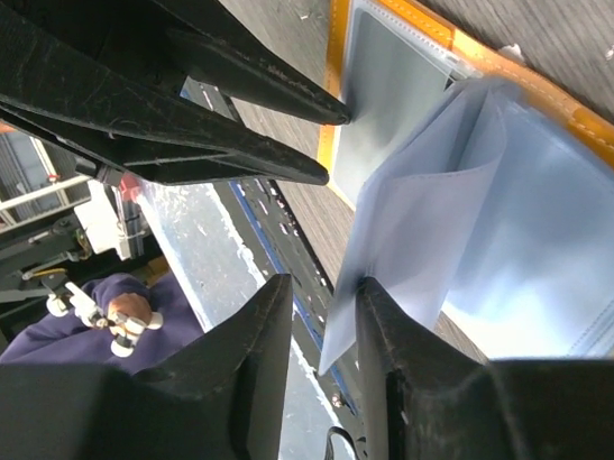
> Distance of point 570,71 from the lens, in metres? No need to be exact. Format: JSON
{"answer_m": 0.12}
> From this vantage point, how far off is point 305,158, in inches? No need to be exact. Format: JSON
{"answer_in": 7}
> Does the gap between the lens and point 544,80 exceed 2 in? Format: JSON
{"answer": true}
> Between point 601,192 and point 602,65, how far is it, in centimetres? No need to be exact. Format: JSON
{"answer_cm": 3}
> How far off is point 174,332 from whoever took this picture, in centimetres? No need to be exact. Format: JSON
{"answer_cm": 107}
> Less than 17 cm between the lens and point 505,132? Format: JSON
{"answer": true}
